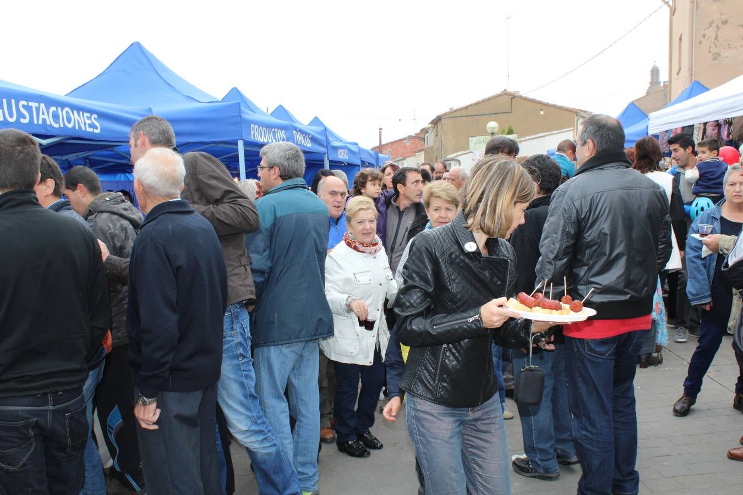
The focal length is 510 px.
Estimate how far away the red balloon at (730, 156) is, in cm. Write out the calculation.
Endpoints: (719, 155), (739, 155)
True size ≈ 23.6 cm
Apparent size = 739 − 719 = 20 px
Distance from the camera = focal length × true size ÷ apparent size = 510 × 23.6 ÷ 20 = 601.8 cm
